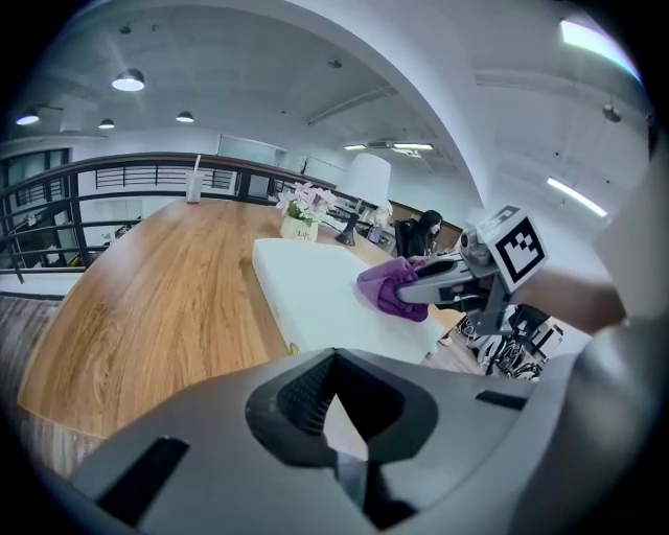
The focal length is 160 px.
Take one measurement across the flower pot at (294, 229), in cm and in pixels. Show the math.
Physical size ≈ 11.8 cm
Edges: (282, 225), (316, 234)
Size in pixels = √((316 - 282)² + (234 - 225)²) = 35 px
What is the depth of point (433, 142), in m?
2.863
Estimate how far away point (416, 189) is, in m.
4.216
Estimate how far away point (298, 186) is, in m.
0.469
